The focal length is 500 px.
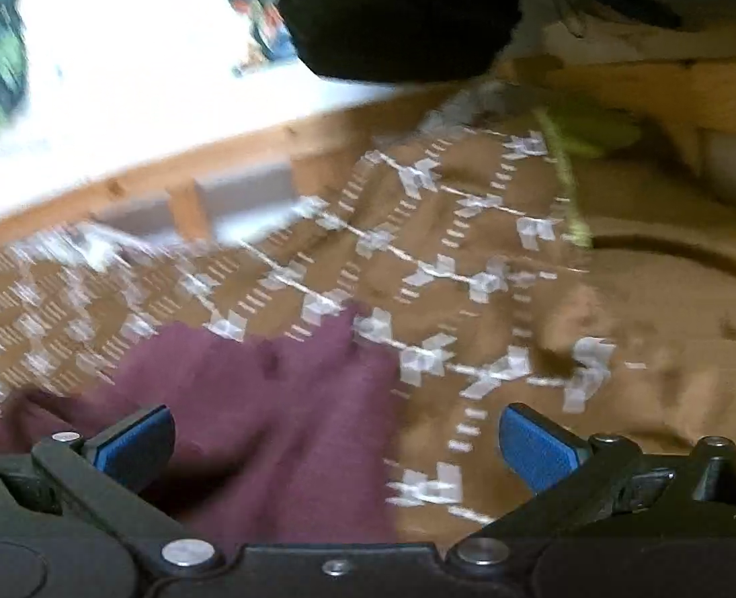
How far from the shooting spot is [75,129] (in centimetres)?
71.4

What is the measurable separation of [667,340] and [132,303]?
1.706ft

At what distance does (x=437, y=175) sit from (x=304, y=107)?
359mm

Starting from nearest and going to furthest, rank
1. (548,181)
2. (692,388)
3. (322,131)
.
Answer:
(692,388), (548,181), (322,131)

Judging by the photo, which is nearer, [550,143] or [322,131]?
[550,143]

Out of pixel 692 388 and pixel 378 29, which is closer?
pixel 692 388

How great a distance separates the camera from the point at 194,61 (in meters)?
0.688

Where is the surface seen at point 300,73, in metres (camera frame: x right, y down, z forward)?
(-0.100, -0.341, 0.701)

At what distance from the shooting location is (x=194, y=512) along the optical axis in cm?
24.4

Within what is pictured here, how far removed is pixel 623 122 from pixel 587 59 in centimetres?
17.8

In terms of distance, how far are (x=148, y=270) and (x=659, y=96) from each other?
1.962 feet

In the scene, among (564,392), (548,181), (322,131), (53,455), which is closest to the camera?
(53,455)

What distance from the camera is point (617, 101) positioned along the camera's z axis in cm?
43.2

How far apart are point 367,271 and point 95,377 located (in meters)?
0.295

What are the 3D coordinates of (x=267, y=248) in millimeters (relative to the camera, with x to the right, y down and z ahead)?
(-106, -53, 522)

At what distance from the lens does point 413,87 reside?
2.164 feet

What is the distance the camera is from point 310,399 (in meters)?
0.293

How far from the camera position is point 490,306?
0.316 meters

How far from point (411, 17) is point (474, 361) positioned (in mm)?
294

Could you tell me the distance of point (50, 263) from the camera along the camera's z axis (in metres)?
0.624

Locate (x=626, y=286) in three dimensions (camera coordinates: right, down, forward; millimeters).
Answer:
(154, -7, 270)

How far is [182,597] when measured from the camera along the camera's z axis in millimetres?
47

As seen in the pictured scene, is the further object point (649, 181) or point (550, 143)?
point (550, 143)
